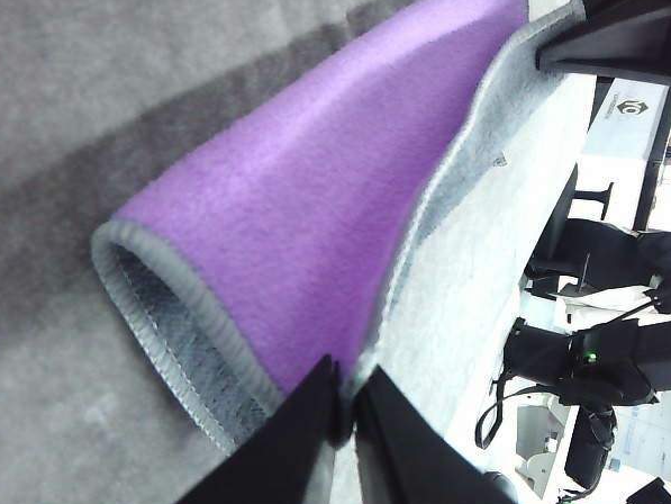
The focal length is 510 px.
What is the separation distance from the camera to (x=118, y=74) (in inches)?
4.72

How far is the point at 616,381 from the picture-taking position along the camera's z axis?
46.5cm

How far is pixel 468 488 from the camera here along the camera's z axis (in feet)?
0.24

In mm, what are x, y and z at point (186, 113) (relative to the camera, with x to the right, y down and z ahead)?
(-40, -37, 136)

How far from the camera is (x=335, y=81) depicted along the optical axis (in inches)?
6.26

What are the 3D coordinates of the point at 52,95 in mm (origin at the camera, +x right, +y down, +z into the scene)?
(-60, -33, 109)

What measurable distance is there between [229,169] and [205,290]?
0.108 ft

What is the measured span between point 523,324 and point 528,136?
8.25 inches

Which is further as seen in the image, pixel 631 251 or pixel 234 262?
pixel 631 251

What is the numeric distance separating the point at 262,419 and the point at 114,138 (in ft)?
0.27

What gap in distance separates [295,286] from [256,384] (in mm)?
25

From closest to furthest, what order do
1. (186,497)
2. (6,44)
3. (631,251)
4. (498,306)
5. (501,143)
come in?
1. (186,497)
2. (6,44)
3. (501,143)
4. (498,306)
5. (631,251)

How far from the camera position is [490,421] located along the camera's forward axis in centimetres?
56.6

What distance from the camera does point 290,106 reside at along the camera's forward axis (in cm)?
14.9

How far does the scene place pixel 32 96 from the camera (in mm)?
106

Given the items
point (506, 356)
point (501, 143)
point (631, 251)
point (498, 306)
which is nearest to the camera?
point (501, 143)

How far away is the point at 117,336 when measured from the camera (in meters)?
0.14

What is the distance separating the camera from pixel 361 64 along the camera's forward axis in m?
0.17

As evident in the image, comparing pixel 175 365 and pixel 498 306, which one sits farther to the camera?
pixel 498 306

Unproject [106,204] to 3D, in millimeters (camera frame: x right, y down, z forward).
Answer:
(-55, -11, 124)

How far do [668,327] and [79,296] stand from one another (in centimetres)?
48.3

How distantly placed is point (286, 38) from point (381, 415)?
0.400ft

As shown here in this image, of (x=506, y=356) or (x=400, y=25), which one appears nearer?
(x=400, y=25)
